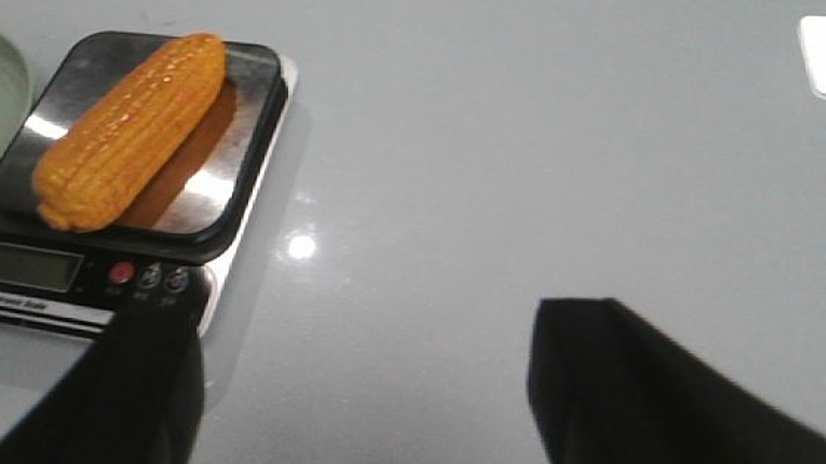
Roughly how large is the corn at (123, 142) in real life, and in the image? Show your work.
True size ≈ 13.2 cm
Edge pixels: (45, 221), (223, 43)
Apparent size = √((223 − 45)² + (221 − 43)²) = 252 px
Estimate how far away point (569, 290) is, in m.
0.363
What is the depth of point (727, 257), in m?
0.366
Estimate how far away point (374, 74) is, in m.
0.468
